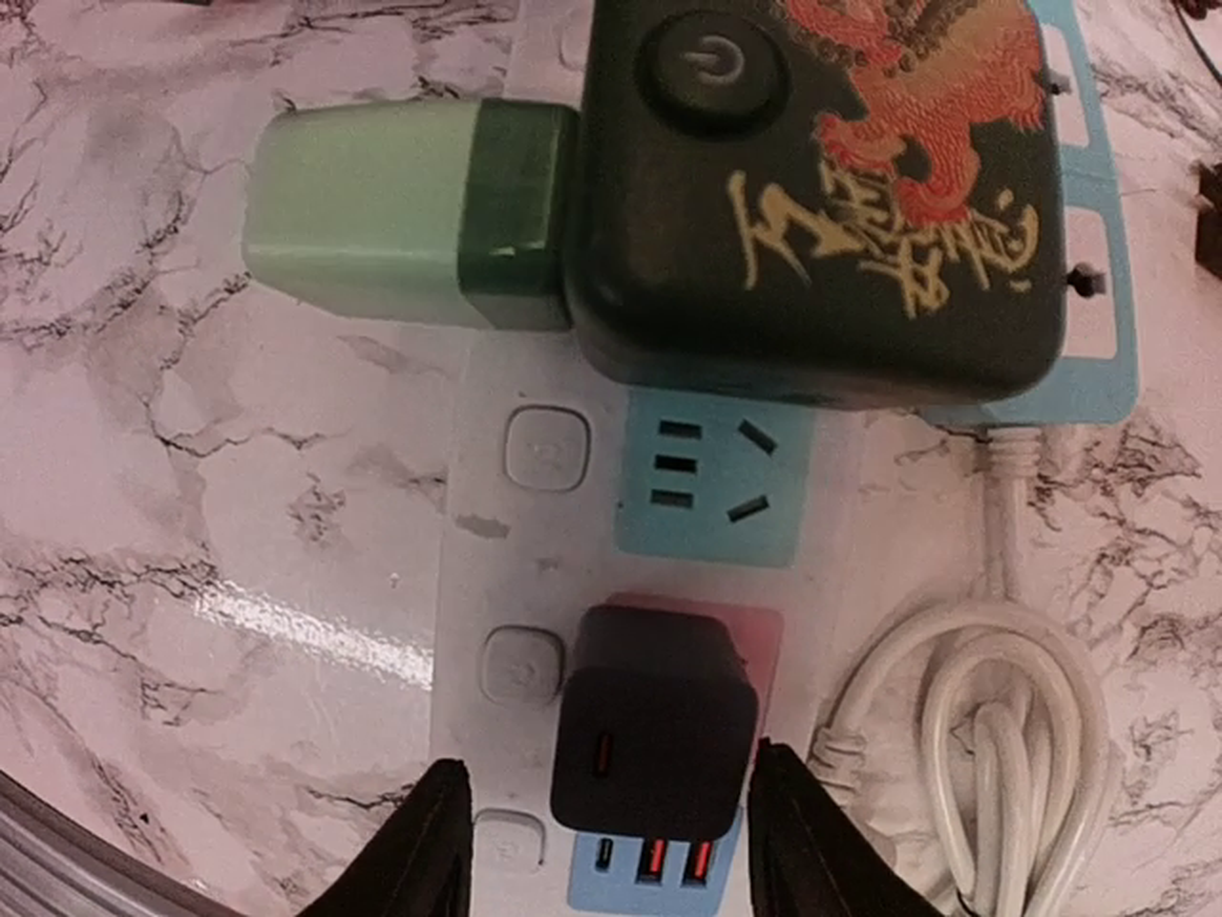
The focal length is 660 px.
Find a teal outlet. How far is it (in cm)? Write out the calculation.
Location: (715, 467)
Edge pixels: (622, 469), (804, 488)
Size in the image = √((804 - 622)² + (488 - 469)²) = 183 px
Real size ≈ 3.3 cm
Depth = focal length × real size / size in the image = 660 × 3.3 / 183 = 11.9 cm
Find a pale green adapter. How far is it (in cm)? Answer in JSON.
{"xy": [405, 211], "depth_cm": 7.5}
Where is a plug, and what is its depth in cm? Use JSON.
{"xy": [659, 707], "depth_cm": 8.5}
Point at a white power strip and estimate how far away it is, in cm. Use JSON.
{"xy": [531, 558], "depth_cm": 11.7}
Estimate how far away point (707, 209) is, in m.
0.06
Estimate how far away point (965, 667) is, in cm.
14.4
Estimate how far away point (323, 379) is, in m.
0.15
